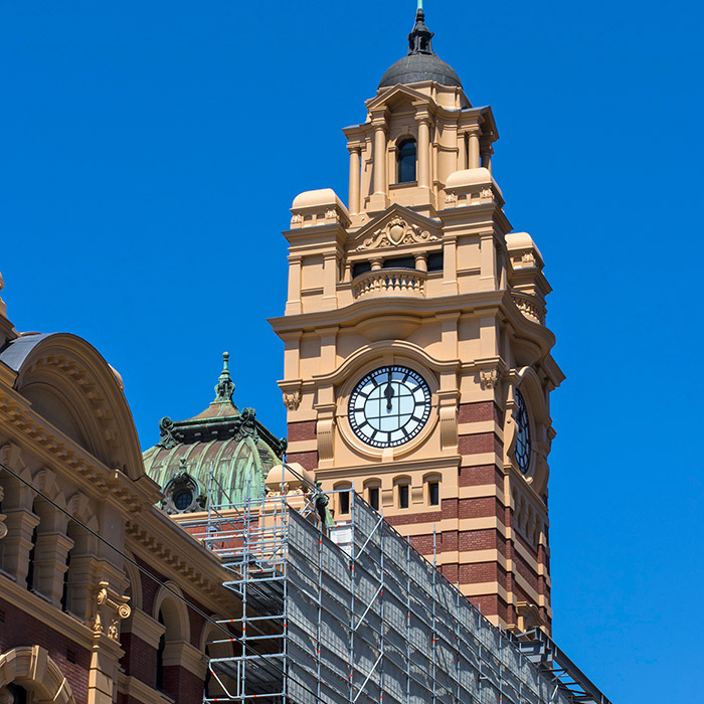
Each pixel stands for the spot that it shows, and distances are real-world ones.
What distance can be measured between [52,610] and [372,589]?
621 inches

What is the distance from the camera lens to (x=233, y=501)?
68500 millimetres

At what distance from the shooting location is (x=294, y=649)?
4909cm

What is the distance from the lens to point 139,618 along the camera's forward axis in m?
45.7

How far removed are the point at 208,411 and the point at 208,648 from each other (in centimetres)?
2425

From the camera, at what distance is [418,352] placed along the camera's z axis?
241 feet

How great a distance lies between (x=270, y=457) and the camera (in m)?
71.0

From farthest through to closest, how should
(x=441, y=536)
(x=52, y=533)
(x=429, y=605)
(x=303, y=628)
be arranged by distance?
(x=441, y=536) → (x=429, y=605) → (x=303, y=628) → (x=52, y=533)

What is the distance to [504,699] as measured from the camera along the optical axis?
63844 millimetres

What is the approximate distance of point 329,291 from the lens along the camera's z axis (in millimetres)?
76250

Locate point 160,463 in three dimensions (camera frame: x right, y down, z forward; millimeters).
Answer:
(-7285, 4226, 71250)

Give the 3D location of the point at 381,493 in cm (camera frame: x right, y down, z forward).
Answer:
(115, 547, 7256)

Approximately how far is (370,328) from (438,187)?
27.9 feet

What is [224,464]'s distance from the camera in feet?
232

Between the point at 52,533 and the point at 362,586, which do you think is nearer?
the point at 52,533

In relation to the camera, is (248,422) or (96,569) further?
(248,422)

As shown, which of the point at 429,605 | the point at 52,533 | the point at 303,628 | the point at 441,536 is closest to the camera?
the point at 52,533

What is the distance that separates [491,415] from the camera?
72.6 metres

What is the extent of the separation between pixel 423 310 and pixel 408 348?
1.62 m

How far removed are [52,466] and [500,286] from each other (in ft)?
116

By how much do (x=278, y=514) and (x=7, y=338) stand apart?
17884 millimetres

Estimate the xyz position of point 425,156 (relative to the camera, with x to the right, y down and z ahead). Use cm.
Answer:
(313, -829, 7938)

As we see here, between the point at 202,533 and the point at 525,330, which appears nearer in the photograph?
the point at 202,533
